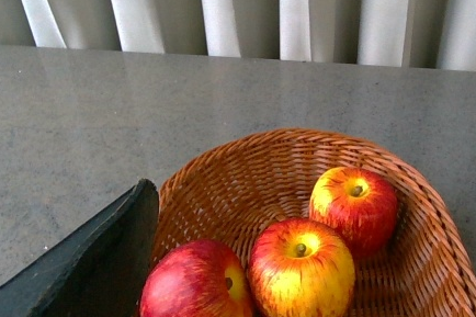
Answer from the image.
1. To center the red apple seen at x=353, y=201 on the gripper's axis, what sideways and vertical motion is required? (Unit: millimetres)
39 right, 162 down
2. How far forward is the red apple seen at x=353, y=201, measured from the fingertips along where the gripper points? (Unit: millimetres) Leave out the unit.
175
